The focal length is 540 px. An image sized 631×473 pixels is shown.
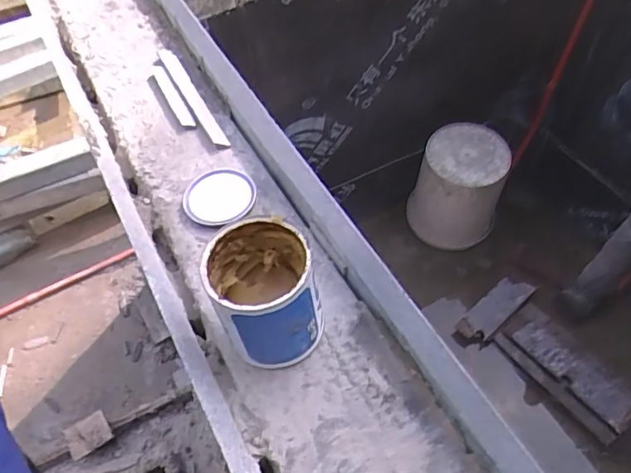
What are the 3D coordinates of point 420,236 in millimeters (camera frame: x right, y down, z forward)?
(394, -2, 2029)

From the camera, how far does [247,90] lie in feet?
2.44

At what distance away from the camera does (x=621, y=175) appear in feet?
6.05

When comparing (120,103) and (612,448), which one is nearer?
(120,103)

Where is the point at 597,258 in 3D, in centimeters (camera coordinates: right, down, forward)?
(88.9, 6.9, 170.5)

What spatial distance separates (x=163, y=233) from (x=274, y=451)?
1.001 feet

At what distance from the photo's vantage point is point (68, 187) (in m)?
1.87

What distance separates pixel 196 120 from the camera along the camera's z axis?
30.41 inches

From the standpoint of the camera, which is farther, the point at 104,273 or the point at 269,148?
the point at 104,273

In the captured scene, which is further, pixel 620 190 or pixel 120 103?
pixel 620 190

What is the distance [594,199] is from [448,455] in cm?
172.5

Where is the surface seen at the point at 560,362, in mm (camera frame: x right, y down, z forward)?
(758, 389, 1669)

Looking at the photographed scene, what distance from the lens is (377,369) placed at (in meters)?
0.54

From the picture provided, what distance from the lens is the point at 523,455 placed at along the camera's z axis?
0.44 m

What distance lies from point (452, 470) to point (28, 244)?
1.99m

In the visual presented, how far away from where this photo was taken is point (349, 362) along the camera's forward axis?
1.793 feet

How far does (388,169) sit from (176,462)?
123.7 cm

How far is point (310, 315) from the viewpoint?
504 millimetres

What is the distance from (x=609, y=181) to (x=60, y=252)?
6.652 ft

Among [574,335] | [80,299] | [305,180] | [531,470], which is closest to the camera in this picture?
[531,470]

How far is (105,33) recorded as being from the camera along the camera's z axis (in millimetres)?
926

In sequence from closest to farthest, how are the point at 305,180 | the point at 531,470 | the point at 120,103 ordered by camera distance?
the point at 531,470
the point at 305,180
the point at 120,103

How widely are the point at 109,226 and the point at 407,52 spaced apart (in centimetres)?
127.3
